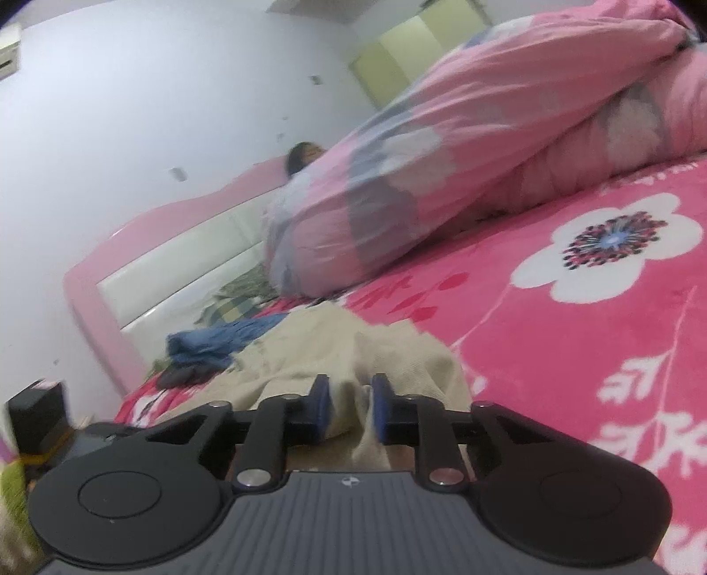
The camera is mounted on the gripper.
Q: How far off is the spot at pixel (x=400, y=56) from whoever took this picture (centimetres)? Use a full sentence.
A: From the lens, the spot at pixel (x=400, y=56) is about 177.2 cm away.
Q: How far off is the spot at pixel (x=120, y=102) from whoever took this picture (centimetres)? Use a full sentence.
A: From the lens, the spot at pixel (x=120, y=102) is about 105.6 cm away.
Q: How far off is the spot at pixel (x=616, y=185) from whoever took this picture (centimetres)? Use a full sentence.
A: From the lens, the spot at pixel (x=616, y=185) is about 37.6 cm away.
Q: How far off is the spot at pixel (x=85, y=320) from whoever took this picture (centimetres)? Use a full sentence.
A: From the lens, the spot at pixel (x=85, y=320) is about 87.9 cm away.
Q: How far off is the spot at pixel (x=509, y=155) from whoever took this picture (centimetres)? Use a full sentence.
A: From the lens, the spot at pixel (x=509, y=155) is about 45.5 cm away.
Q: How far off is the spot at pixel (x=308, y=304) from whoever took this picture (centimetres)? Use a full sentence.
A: From the lens, the spot at pixel (x=308, y=304) is about 80.2 cm away.
